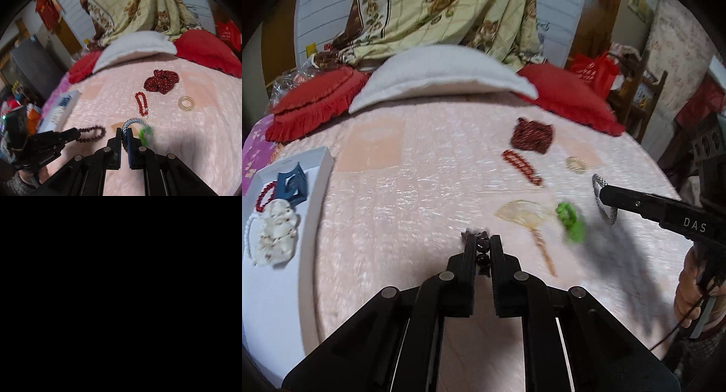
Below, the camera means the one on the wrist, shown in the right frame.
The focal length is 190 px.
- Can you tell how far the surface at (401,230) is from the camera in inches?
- Maybe 7.2 in.
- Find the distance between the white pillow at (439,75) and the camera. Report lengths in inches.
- The depth is 12.5 in.
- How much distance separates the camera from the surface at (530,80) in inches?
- Roughly 18.3 in from the viewpoint.
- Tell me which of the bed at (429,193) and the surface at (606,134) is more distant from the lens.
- The surface at (606,134) sits farther back.
